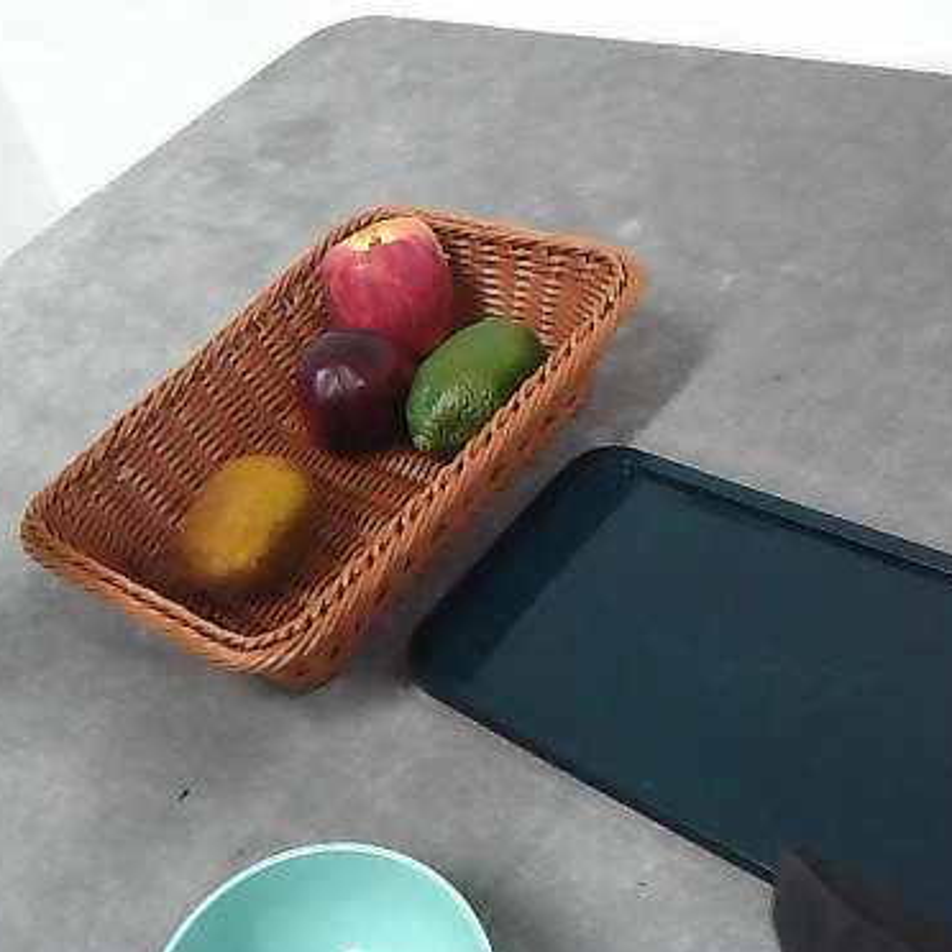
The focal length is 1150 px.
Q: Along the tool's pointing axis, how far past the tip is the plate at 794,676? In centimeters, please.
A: 31.1
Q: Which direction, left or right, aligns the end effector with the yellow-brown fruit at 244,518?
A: left
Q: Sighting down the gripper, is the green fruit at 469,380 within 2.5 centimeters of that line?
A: no
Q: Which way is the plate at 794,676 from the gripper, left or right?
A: right
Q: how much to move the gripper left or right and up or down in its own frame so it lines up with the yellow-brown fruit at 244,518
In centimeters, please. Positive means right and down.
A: [-4.9, 8.0]
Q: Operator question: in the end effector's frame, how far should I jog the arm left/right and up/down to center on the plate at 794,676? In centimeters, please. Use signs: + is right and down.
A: [17.5, 11.8]
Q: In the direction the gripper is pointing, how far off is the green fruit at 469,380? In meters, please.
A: 0.442
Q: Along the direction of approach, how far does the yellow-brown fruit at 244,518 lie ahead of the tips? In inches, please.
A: 16.0
